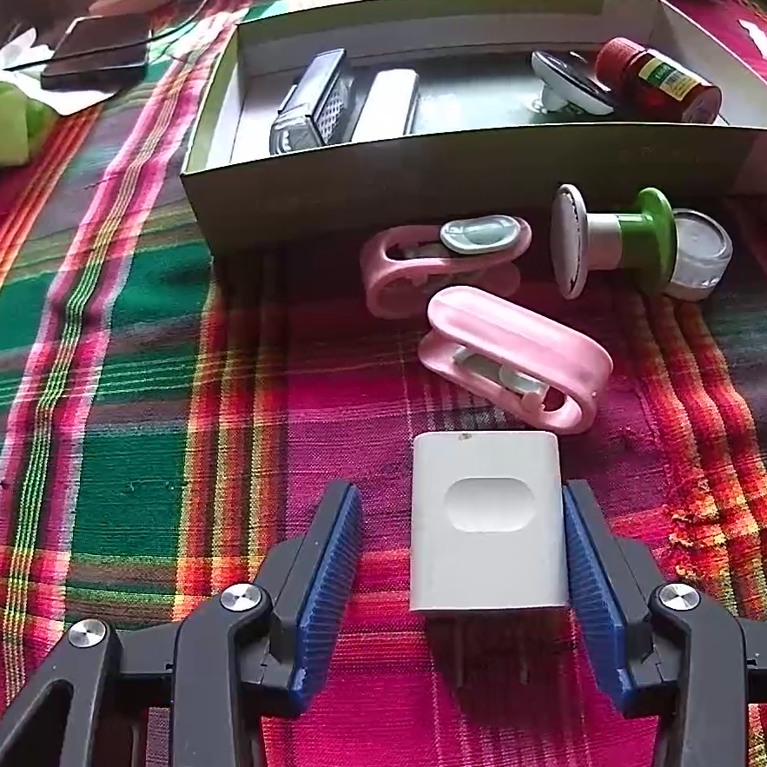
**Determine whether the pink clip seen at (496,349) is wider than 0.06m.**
No.

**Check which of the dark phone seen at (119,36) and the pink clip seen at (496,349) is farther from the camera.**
The dark phone.

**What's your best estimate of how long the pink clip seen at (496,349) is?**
Approximately 0.044m.

